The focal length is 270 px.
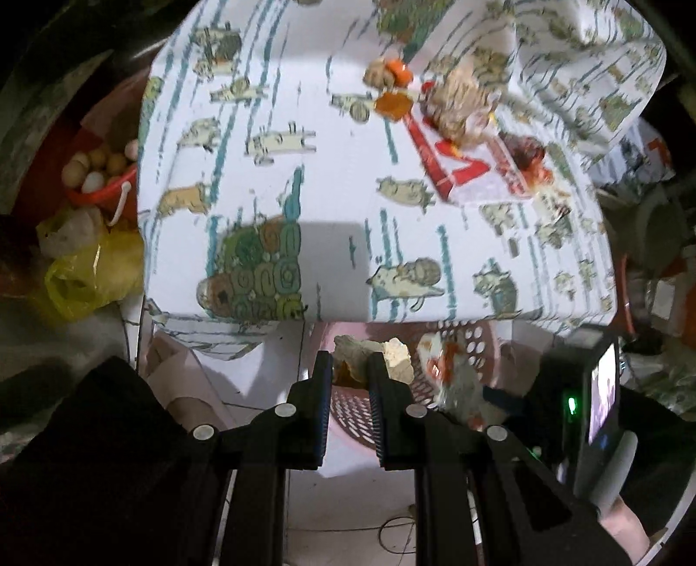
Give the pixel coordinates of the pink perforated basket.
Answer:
(353, 409)

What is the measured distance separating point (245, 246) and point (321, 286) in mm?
52

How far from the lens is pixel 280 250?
0.15 meters

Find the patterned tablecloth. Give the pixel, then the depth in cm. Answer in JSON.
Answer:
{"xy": [269, 183], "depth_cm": 16.0}

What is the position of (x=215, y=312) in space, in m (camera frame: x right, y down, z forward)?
(-0.075, 0.013, 0.141)

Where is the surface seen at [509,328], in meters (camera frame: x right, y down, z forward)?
(0.401, 0.093, 0.566)

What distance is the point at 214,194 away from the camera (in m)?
0.15

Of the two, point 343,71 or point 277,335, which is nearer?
point 343,71

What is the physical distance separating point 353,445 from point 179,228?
0.843 feet

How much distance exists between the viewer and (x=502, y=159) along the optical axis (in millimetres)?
215

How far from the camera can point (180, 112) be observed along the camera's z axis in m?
0.15

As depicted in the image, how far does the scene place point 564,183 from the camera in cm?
24.7

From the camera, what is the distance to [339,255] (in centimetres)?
16.2

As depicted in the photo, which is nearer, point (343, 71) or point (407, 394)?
point (407, 394)

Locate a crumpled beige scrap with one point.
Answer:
(394,355)

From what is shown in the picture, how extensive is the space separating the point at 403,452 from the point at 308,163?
0.17 metres

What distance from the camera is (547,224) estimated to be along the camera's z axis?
217 millimetres

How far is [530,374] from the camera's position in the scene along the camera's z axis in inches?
19.36

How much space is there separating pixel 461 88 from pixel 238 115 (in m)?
0.18

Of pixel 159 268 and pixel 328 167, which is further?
pixel 328 167
